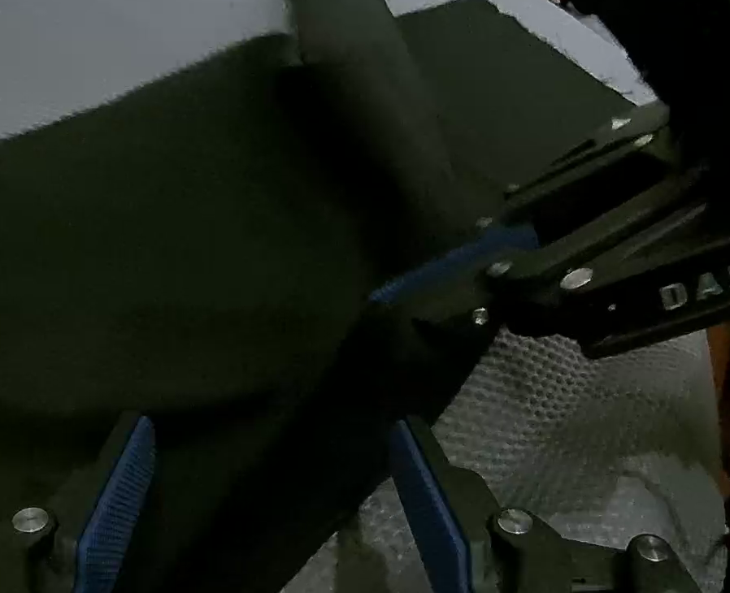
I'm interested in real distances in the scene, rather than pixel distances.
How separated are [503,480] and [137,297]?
15.3 cm

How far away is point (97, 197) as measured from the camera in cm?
17.6

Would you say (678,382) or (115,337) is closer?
(115,337)

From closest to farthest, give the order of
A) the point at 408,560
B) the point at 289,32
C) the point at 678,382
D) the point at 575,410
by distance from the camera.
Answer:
the point at 408,560 → the point at 575,410 → the point at 678,382 → the point at 289,32

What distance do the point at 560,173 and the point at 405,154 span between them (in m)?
0.08

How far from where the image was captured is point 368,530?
15.7 cm

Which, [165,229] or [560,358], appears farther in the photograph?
[560,358]

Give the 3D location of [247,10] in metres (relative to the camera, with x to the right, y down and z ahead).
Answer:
(-0.076, -0.204, 0.310)

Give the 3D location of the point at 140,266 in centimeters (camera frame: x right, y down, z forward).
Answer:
(-8.1, -1.1, 16.8)

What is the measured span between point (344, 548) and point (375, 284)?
102 mm

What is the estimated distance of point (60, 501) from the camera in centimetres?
7.4

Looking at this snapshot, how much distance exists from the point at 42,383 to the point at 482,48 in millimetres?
399

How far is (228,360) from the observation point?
0.16 meters

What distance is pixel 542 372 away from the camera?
21.6 cm

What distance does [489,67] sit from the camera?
1.194ft

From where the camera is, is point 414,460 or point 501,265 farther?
point 501,265

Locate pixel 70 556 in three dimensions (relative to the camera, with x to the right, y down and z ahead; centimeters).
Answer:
(-4.5, 4.3, 6.3)

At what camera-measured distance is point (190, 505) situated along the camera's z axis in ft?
0.45

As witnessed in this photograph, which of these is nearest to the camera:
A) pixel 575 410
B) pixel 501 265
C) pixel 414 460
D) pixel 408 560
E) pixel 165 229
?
pixel 414 460

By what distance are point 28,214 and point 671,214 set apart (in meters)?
0.21

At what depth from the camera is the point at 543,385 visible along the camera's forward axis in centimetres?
21.3

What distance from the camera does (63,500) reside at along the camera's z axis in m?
0.07

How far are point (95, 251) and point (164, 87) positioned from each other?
0.359ft
